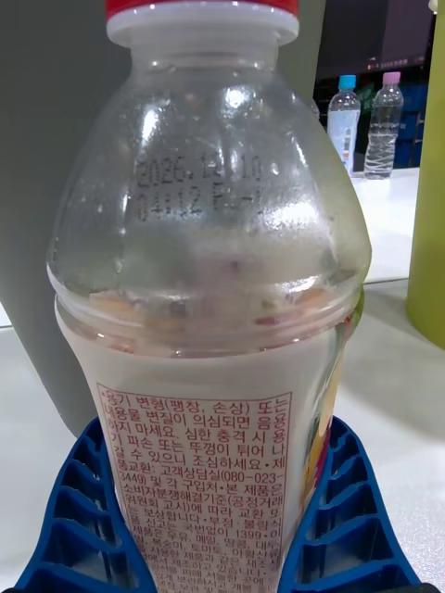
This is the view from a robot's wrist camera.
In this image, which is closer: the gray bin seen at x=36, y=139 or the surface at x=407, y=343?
The gray bin seen at x=36, y=139.
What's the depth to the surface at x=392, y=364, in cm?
26.2 centimetres.
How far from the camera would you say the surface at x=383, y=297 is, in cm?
34.4 centimetres.
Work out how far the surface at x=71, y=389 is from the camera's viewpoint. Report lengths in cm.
18.6 centimetres.
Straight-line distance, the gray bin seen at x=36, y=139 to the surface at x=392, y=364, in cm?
25.4 centimetres.
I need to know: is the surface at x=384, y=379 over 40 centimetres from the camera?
No.
